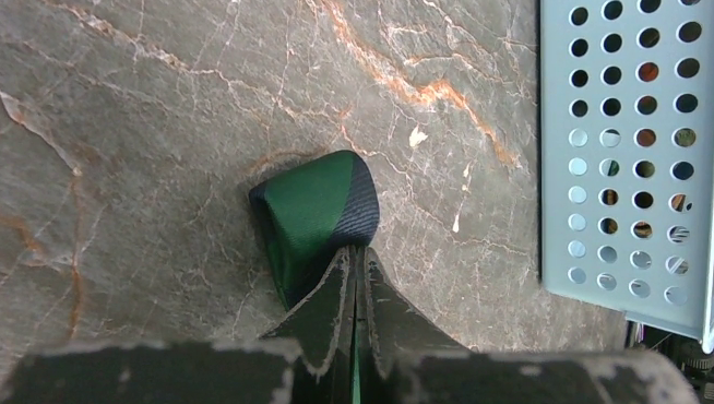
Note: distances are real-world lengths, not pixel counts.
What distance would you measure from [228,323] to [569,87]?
7.83 inches

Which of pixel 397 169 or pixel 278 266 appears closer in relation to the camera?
pixel 278 266

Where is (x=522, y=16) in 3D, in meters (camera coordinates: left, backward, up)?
(-0.084, -0.237, 0.094)

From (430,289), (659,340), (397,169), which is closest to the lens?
(397,169)

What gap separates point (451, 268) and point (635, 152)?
0.10m

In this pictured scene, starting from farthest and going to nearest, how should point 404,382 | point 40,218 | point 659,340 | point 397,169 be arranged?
point 659,340 → point 397,169 → point 40,218 → point 404,382

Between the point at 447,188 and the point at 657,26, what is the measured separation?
0.12 metres

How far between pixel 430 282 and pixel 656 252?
4.42 inches

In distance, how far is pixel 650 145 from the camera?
0.718 ft

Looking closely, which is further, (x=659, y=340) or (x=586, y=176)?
(x=659, y=340)

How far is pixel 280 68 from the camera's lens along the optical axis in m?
0.14

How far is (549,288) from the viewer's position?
26.8 cm

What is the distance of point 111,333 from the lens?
114mm

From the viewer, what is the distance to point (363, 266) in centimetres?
12.5

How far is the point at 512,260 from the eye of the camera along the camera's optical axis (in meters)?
0.25

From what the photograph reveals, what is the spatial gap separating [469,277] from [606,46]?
12.9 centimetres

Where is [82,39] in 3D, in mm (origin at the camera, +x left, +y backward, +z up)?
(61, -104, 36)

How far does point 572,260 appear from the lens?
25.3 centimetres

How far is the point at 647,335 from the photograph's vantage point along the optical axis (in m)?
0.39

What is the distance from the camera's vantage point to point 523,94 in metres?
0.24

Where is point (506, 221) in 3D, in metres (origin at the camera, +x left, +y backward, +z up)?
(-0.077, -0.242, -0.010)

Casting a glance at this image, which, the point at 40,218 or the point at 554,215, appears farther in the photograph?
the point at 554,215

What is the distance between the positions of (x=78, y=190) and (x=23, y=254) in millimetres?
17
